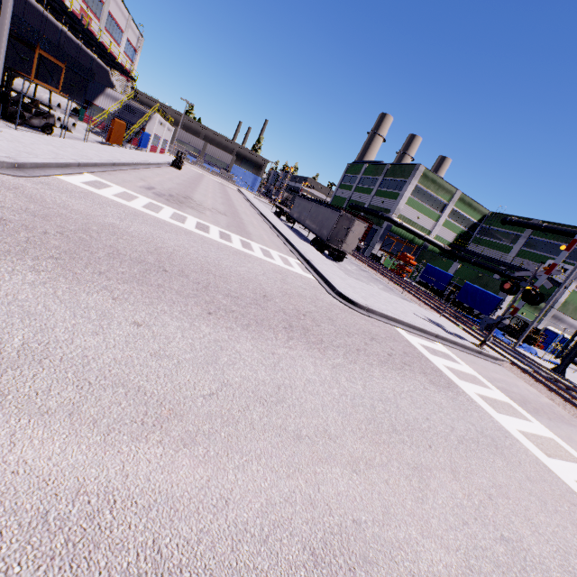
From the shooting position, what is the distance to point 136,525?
7.33 ft

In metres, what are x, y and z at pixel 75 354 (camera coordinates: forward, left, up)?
(3.44, 2.54, -0.79)

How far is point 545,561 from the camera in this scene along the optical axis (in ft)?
12.6

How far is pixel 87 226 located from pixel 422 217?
46.4 meters

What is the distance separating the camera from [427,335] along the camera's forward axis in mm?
13133

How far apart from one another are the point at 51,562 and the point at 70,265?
461 centimetres

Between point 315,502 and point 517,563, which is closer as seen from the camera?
point 315,502

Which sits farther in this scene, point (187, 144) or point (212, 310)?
point (187, 144)

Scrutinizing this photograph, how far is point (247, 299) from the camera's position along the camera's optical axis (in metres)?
7.47

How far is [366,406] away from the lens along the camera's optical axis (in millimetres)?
5352

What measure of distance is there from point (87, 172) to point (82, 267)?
958cm

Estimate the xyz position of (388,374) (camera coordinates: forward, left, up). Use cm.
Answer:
(717, -248, -214)

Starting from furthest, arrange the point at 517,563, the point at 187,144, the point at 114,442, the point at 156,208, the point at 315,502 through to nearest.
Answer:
the point at 187,144 > the point at 156,208 > the point at 517,563 > the point at 315,502 > the point at 114,442

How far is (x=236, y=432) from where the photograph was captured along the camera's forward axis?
137 inches

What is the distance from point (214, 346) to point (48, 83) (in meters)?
38.0

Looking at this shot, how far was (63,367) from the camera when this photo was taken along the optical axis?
321cm

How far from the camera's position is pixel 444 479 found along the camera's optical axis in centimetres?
443

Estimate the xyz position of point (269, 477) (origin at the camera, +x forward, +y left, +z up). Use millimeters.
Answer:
(3119, 210, -2042)

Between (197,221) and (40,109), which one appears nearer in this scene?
(197,221)

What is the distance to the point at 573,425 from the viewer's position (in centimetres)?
1065

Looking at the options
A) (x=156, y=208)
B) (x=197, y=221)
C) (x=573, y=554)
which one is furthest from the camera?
(x=197, y=221)

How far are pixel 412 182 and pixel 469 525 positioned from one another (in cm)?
4497

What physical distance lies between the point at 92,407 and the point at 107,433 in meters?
0.35
